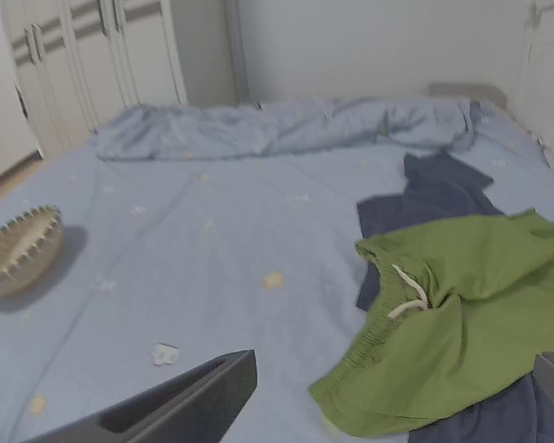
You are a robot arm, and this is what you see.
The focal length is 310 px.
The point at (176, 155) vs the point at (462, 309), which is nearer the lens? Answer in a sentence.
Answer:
Of the point at (176, 155) and the point at (462, 309), the shallower in depth is the point at (462, 309).
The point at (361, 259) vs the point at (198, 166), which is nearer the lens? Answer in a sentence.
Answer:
Of the point at (361, 259) and the point at (198, 166), the shallower in depth is the point at (361, 259).
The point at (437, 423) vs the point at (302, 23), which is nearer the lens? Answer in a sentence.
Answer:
Of the point at (437, 423) and the point at (302, 23), the shallower in depth is the point at (437, 423).
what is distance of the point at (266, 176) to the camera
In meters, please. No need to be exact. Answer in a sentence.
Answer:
From the lens, the point at (266, 176) is about 0.80 meters away.
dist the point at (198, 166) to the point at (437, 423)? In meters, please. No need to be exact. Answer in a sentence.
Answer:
The Euclidean distance from the point at (198, 166) to the point at (437, 423) measures 0.86 meters.
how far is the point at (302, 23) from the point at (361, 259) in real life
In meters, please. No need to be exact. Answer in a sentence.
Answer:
distance from the point at (361, 259) to the point at (302, 23) is roughly 1.58 meters
